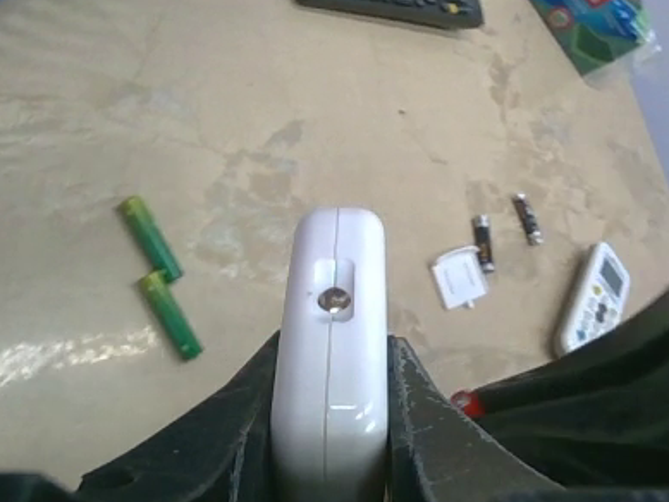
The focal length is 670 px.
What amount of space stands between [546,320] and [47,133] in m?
0.370

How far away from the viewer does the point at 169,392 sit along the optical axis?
1.001ft

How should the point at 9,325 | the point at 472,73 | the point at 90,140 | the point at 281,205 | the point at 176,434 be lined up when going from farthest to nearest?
1. the point at 472,73
2. the point at 281,205
3. the point at 90,140
4. the point at 9,325
5. the point at 176,434

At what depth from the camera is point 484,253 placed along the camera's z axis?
47.4 centimetres

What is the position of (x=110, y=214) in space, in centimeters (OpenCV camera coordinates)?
(-10.2, -1.7, 31.3)

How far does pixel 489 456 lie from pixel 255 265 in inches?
11.09

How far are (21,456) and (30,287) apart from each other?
0.066 metres

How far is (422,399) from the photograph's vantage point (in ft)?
0.333

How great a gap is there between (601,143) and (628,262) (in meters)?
0.127

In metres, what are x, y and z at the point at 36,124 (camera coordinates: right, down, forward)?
(-0.131, -0.056, 0.303)

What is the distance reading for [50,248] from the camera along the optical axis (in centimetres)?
29.1

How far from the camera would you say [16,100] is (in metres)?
0.300

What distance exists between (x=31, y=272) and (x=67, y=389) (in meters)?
0.050

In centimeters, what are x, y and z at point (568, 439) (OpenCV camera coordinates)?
(7.3, 5.8, 20.4)

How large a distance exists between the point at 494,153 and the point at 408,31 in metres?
0.118

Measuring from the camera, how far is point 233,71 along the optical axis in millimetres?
384

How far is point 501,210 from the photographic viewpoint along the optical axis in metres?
0.514

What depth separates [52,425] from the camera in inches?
10.68

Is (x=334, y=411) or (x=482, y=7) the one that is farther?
(x=482, y=7)

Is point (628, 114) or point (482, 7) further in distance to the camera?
point (628, 114)

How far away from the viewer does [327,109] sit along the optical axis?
0.424 meters

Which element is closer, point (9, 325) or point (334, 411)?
point (334, 411)

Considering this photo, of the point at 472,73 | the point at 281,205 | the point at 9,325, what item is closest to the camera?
the point at 9,325
